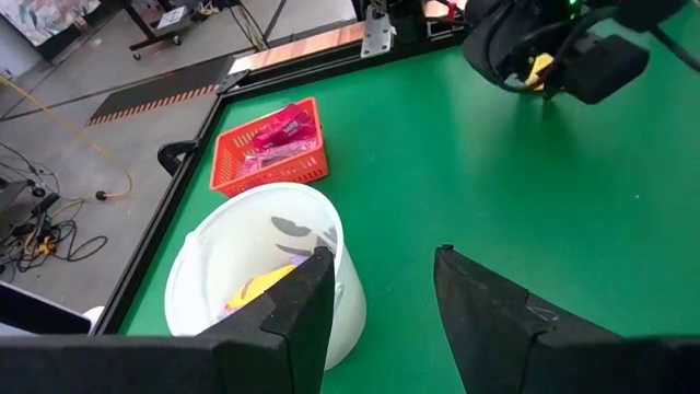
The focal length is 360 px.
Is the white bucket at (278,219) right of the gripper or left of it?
Left, I think.
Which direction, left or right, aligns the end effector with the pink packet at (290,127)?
Looks like left.
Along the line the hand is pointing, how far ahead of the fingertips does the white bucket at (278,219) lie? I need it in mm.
Roughly 210 millimeters ahead of the tips.
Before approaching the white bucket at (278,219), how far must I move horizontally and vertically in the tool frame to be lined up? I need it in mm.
You'd move 81 millimeters to the left and 75 millimeters down.
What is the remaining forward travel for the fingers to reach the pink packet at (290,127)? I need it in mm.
Roughly 392 millimeters ahead of the tips.
